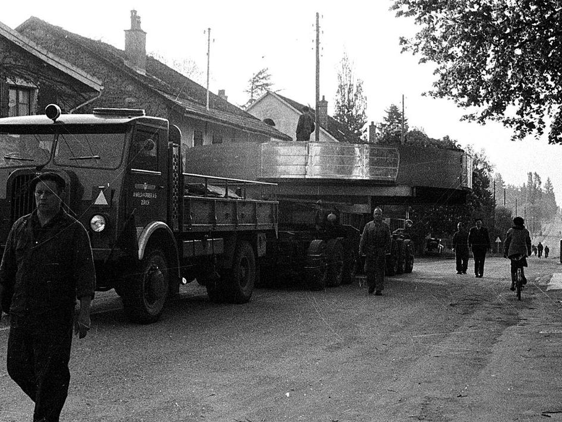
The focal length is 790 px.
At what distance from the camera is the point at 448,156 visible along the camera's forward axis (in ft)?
84.2

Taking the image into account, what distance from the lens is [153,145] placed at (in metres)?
11.1

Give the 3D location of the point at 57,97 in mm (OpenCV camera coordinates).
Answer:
(-6545, -3333, 23256)

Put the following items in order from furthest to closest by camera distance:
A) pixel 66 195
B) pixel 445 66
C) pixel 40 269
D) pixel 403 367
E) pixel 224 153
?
pixel 224 153
pixel 445 66
pixel 66 195
pixel 403 367
pixel 40 269

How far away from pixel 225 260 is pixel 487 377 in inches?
247

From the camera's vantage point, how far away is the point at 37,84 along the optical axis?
2274cm

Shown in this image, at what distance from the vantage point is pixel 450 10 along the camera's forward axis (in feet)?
59.5

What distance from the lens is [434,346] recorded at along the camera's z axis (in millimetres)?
9435

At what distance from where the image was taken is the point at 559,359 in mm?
8694

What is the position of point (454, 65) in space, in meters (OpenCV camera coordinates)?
(4.22, -3.55, 19.26)

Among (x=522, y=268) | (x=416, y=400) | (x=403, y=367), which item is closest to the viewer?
(x=416, y=400)

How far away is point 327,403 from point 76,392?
209cm

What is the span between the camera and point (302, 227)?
1717 centimetres

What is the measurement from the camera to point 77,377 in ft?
23.5

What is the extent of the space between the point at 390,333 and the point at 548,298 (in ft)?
23.4

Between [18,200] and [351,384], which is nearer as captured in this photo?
[351,384]

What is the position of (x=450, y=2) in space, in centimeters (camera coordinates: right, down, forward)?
(388, -476, 1806)

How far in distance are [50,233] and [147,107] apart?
29.0 metres

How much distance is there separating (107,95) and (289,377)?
1058 inches

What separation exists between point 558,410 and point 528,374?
150 cm

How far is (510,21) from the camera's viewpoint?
17.6m

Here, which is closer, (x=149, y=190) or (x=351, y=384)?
(x=351, y=384)

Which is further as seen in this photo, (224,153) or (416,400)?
(224,153)
